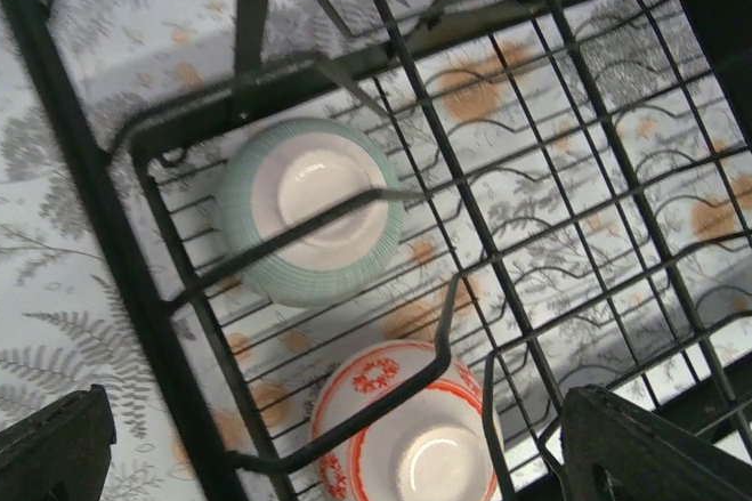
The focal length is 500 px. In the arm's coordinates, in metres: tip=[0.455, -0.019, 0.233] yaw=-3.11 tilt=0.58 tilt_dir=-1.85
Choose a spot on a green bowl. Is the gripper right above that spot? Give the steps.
Green bowl: at (300, 288)
Going straight down, the gripper lands at: (267, 330)
Gap right in the image ≈ 0.013 m
Gap up in the image ≈ 0.026 m
Image right, in the arm's axes = (cos(yaw), sin(yaw)) = (cos(-3.11), sin(-3.11)) = (-1.000, -0.032)
Image up, in the arm's axes = (-sin(yaw), cos(yaw)) = (0.032, -1.000)
Move = gap right × image right + gap up × image up = 0.013 × (-1.000, -0.032) + 0.026 × (0.032, -1.000) = (-0.012, -0.026) m
Goal = tip + move = (0.455, -0.019) + (-0.012, -0.026) = (0.443, -0.045) m
Distance to move = √((-0.012)² + (-0.026)²) = 0.029 m
Lined up (within 0.02 m)? 0.029 ≥ 0.02, so no
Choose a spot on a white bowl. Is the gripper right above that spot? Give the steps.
White bowl: at (412, 465)
Going straight down, the gripper lands at: (267, 330)
Gap right in the image ≈ 0.063 m
Gap up in the image ≈ -0.059 m
Image right, in the arm's axes = (cos(yaw), sin(yaw)) = (cos(-3.11), sin(-3.11)) = (-1.000, -0.032)
Image up, in the arm's axes = (-sin(yaw), cos(yaw)) = (0.032, -1.000)
Move = gap right × image right + gap up × image up = 0.063 × (-1.000, -0.032) + (-0.059) × (0.032, -1.000) = (-0.065, 0.057) m
Goal = tip + move = (0.455, -0.019) + (-0.065, 0.057) = (0.390, 0.038) m
Distance to move = √((-0.065)² + 0.057²) = 0.086 m
Lined up (within 0.02 m)? 0.086 ≥ 0.02, so no
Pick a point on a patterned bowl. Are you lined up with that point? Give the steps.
Patterned bowl: at (310, 162)
Going straight down, the gripper lands at: (267, 330)
Gap right in the image ≈ 0.016 m
Gap up in the image ≈ 0.086 m
Image right, in the arm's axes = (cos(yaw), sin(yaw)) = (cos(-3.11), sin(-3.11)) = (-1.000, -0.032)
Image up, in the arm's axes = (-sin(yaw), cos(yaw)) = (0.032, -1.000)
Move = gap right × image right + gap up × image up = 0.016 × (-1.000, -0.032) + 0.086 × (0.032, -1.000) = (-0.013, -0.087) m
Goal = tip + move = (0.455, -0.019) + (-0.013, -0.087) = (0.442, -0.106) m
Distance to move = √((-0.013)² + (-0.087)²) = 0.088 m
Lined up (within 0.02 m)? 0.088 ≥ 0.02, so no
